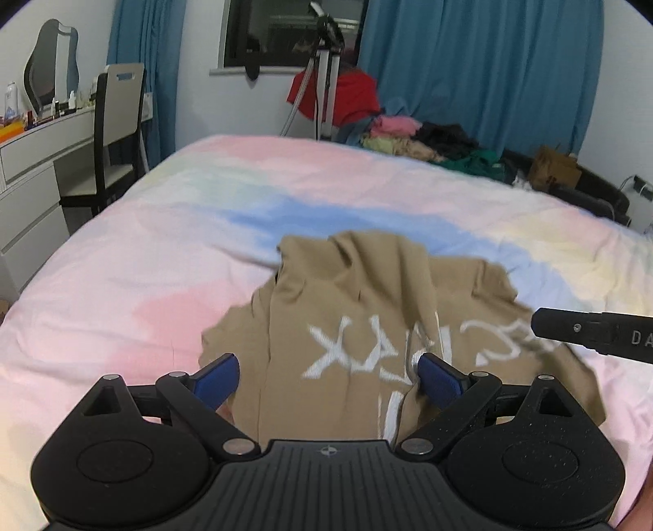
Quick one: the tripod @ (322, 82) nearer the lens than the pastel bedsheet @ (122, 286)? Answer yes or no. no
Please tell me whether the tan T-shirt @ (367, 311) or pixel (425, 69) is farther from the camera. pixel (425, 69)
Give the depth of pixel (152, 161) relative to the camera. ~1496 mm
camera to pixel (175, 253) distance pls ~282 mm
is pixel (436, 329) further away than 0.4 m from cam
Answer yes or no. no
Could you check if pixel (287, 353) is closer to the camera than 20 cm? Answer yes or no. yes
